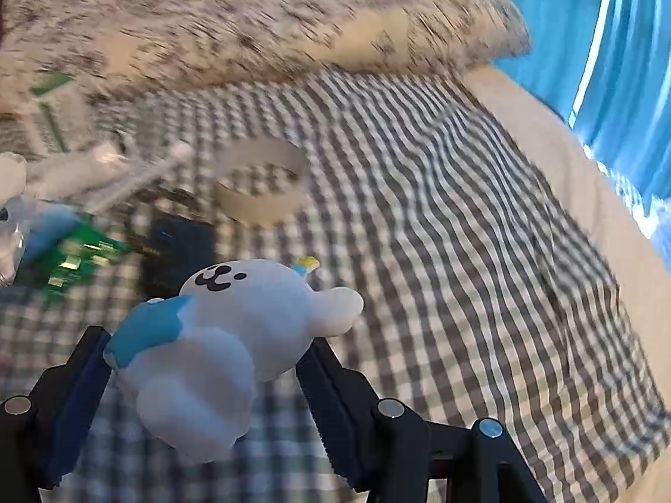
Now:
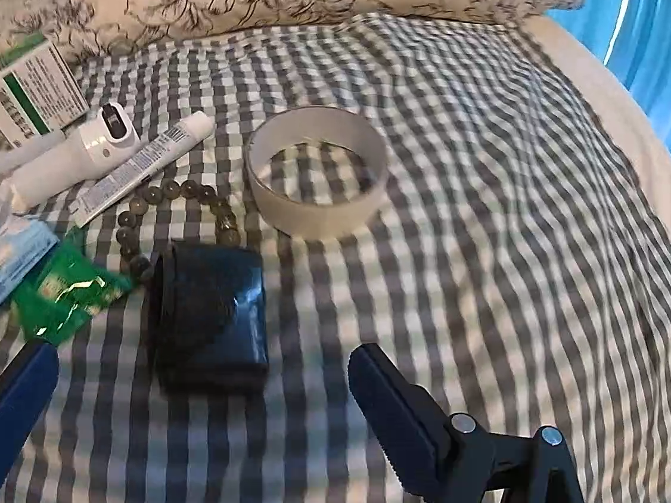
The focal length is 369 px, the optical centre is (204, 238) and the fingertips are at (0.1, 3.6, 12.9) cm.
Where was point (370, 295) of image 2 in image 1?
[291, 256]
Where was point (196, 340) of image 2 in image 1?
[170, 283]
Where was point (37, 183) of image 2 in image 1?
[59, 186]
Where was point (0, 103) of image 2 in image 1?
[33, 123]
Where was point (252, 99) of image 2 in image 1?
[222, 136]
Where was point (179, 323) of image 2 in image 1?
[158, 273]
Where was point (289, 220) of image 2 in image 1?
[239, 210]
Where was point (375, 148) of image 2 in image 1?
[304, 167]
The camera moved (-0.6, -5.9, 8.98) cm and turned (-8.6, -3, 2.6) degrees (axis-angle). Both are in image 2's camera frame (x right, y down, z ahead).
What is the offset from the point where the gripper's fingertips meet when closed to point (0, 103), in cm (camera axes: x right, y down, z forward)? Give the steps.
Same point in image 1: (33, 123)
Lens distortion: too large to triangulate
Estimated depth ≈ 26.1 cm
Right of the camera ≈ -17.2 cm
Down from the camera ≈ -11.3 cm
From the fingertips = (right, down, depth) - fingertips = (-17.2, -11.3, 26.1) - (0.1, 3.6, 12.9) = (-17.3, -14.9, 13.2) cm
Between the fingers? no
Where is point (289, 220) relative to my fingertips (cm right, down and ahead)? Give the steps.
Same point in image 1: (239, 210)
Lens distortion: small
Corrected for the turn = (239, 210) rotated by (8.6, 3, -2.6) degrees = (257, 151)
Disparity in y = 151 - 220 = -69 px
Pixels from centre = 151 - 238 = -87 px
Depth = (focal length * move down - pixels from centre * move ahead) / disparity = (369 * (-5.9) - (-87) * 8.98) / (-69) = (-2177.1 - (-781.26)) / (-69) = -1395.84 / (-69) = 20.2 cm
Right of the camera = (x - centre x) * depth / focal length = (289 - 204) * 20.2 / 369 = 4.7 cm
Down from the camera = (y - centre y) * depth / focal length = (220 - 238) * 20.2 / 369 = -1.0 cm
From the fingertips = (right, down, depth) - fingertips = (4.7, -1.0, 20.2) - (0.1, 3.6, 12.9) = (4.6, -4.6, 7.3) cm
Between the fingers? no
